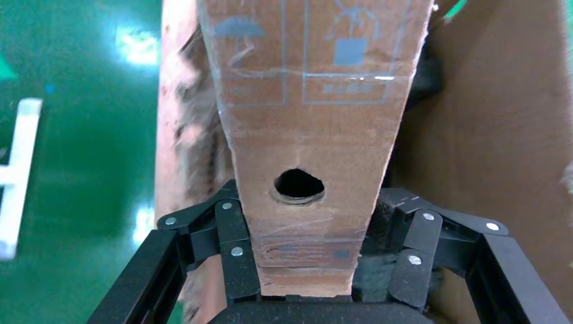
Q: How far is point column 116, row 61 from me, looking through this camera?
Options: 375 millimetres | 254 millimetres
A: 375 millimetres
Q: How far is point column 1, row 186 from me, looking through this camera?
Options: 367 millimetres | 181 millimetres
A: 367 millimetres
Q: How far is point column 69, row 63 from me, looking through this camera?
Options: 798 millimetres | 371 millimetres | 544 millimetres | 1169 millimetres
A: 371 millimetres
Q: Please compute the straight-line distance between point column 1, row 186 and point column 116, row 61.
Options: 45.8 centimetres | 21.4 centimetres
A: 21.4 centimetres
